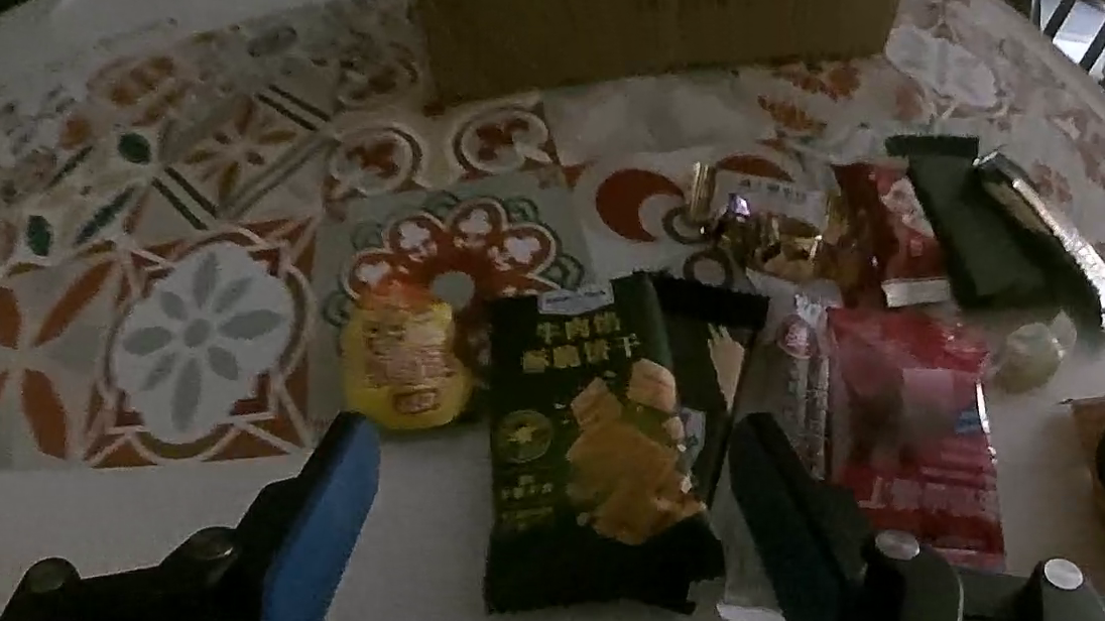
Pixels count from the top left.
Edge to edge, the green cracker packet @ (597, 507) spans 5cm.
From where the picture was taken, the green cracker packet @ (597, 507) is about 13cm away.
